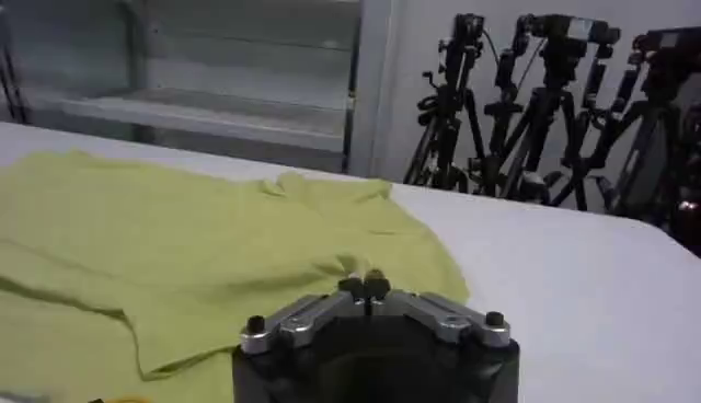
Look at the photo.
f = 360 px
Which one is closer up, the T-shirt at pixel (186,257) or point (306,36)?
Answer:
T-shirt at pixel (186,257)
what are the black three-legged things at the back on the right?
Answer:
tripods
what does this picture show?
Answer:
a robot gripper in front of a yellow-green garment spread on a white table, with tripods in the background.
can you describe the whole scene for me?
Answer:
a yellow-green piece of clothing lies loosely spread over the left and middle of a white table, with a black and silver gripper at the bottom of the view. behind the table there's a grey shelving unit or cabinet on the left and several black tripods standing against a pale wall on the right.
